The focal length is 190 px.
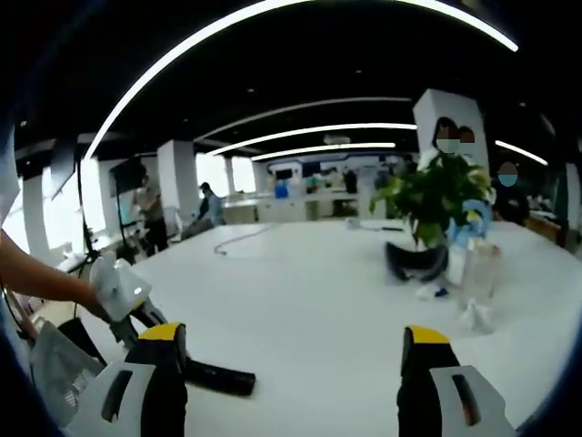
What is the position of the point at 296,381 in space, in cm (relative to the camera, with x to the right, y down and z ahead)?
(0.6, 20.3, 21.0)

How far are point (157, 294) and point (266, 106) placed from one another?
375.4 cm

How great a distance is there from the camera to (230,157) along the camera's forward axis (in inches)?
202.57

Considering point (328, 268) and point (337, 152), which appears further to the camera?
point (337, 152)

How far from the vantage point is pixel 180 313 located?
37.5 cm

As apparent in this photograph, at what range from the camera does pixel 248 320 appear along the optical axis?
0.355 m

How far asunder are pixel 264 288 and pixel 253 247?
14.32 inches

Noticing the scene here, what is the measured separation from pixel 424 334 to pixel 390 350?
0.217 m

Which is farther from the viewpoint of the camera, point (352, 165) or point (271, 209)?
point (352, 165)

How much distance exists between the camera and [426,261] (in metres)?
0.406

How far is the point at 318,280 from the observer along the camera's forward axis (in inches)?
19.19

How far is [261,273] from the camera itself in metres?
0.564

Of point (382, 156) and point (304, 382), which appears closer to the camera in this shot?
point (304, 382)

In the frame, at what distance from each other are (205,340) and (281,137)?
5457 mm

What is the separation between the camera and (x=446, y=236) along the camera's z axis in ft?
1.180

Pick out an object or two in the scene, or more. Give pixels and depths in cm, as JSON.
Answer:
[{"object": "plant", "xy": [436, 205], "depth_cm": 36.6}]

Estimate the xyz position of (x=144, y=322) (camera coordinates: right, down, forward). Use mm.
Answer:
(-226, 133, 205)

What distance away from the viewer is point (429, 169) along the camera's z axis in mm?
400
